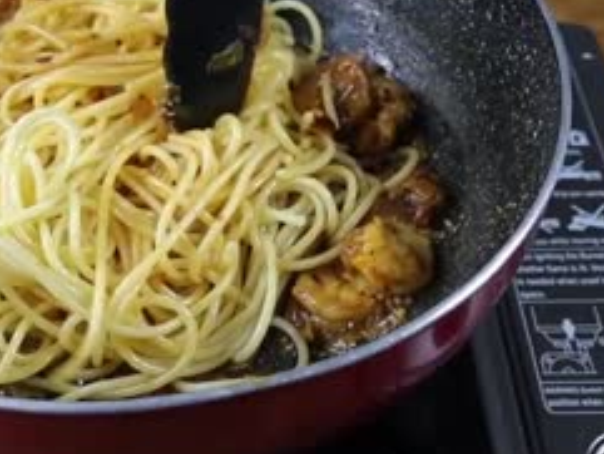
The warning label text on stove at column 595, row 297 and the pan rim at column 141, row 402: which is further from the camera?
the warning label text on stove

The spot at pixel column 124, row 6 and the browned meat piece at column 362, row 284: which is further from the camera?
the spot at pixel column 124, row 6

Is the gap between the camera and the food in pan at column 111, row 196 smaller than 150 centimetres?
yes

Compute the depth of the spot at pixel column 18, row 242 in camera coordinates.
63.2 centimetres

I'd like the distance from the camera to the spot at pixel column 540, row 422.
58.2 centimetres

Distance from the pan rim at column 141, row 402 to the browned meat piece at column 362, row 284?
13.6 centimetres

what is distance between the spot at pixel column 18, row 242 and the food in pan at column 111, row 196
4.3 centimetres

